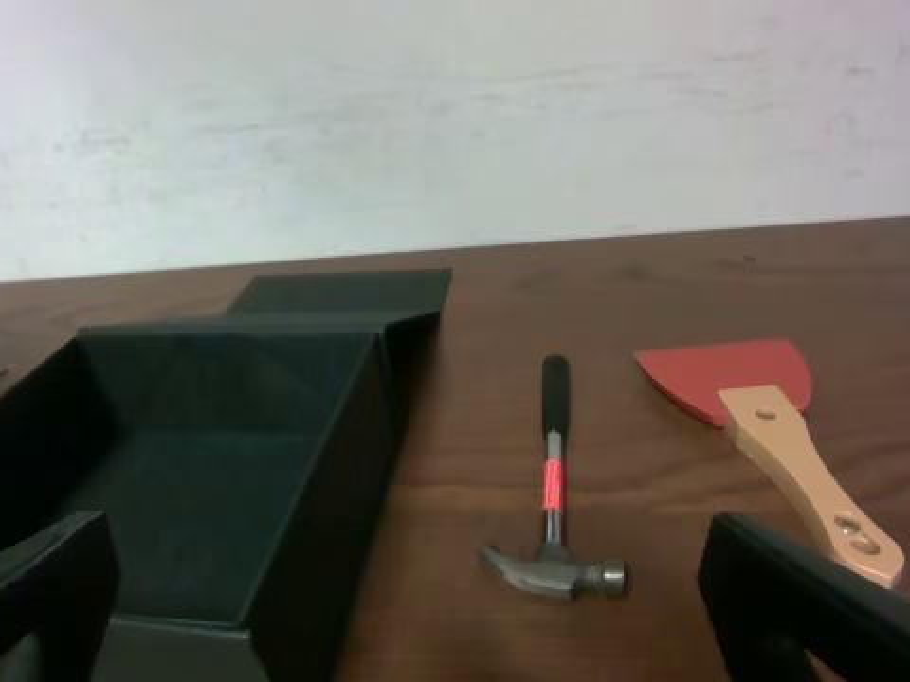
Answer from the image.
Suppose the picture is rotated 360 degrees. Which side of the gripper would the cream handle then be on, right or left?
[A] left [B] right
B
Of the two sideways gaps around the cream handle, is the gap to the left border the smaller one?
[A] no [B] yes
A
